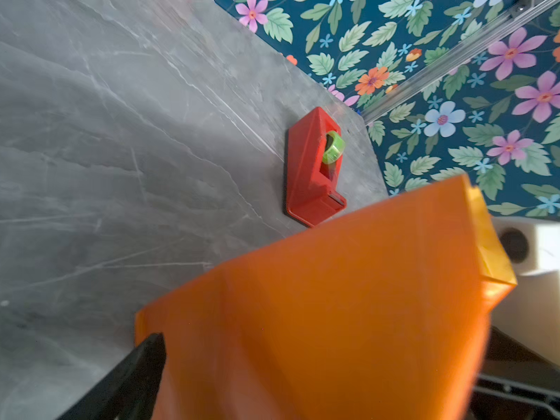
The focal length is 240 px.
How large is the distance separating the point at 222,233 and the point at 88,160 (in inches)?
4.86

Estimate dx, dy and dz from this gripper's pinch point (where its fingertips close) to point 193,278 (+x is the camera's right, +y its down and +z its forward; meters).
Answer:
(-0.072, 0.005, 0.107)

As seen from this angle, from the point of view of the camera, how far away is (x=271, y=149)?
346 mm

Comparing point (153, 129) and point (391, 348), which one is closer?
point (391, 348)

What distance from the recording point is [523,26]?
0.537 metres

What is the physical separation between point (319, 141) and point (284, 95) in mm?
159

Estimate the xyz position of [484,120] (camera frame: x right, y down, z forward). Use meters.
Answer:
(0.489, -0.201, 0.585)

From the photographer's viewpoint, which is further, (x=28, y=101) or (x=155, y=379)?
(x=28, y=101)

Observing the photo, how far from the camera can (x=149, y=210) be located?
194 millimetres

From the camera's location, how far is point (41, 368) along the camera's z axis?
12.5cm

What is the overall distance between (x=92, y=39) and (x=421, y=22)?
2.019 ft

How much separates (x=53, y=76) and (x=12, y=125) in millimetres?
53

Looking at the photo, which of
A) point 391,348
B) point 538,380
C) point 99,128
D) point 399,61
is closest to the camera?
point 391,348

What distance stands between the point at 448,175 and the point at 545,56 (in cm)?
27.2

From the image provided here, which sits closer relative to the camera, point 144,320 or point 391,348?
point 391,348

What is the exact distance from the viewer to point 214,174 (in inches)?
10.05

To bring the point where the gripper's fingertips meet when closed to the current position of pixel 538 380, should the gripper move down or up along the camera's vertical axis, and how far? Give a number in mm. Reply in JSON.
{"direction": "down", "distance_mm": 19}

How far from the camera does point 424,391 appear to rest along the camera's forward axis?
65 millimetres

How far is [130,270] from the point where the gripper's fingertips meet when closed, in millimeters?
132

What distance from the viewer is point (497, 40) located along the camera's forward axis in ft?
1.849

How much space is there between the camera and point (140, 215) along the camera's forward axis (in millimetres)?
188

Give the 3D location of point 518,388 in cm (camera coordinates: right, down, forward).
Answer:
(10.6, 7.4, 10.9)

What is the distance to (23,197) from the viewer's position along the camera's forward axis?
0.466 ft

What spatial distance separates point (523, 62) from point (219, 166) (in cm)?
70.8

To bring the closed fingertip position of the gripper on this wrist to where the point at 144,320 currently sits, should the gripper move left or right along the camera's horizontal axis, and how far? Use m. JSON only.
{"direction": "left", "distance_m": 0.090}

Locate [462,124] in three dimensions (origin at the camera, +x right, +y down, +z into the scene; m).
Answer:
(0.460, -0.202, 0.614)

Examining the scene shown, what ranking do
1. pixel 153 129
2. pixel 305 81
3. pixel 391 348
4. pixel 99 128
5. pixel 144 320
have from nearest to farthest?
1. pixel 391 348
2. pixel 144 320
3. pixel 99 128
4. pixel 153 129
5. pixel 305 81
